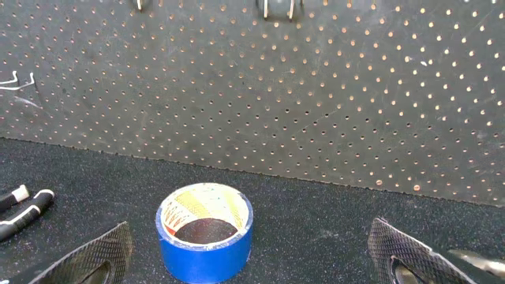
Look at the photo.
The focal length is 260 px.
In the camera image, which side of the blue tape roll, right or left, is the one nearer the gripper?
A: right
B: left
A
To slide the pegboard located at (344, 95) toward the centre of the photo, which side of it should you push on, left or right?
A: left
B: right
B
